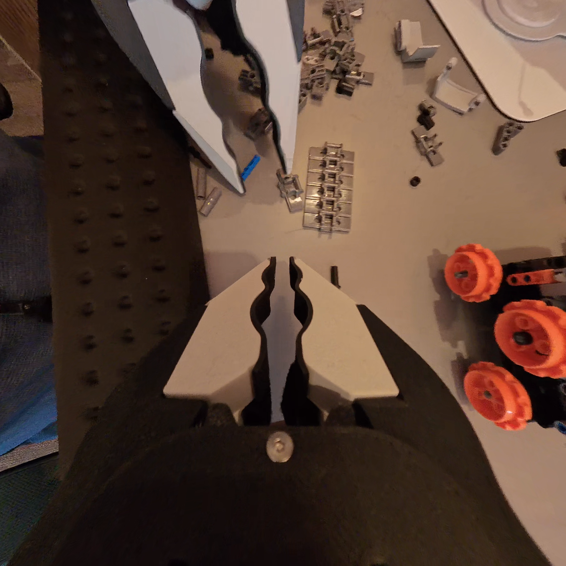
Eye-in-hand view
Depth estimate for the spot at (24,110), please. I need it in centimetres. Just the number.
105

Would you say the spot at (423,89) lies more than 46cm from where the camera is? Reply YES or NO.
NO

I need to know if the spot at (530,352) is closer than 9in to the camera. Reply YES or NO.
YES

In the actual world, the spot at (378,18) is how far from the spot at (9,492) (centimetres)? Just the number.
64

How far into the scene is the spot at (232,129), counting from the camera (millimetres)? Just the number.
203

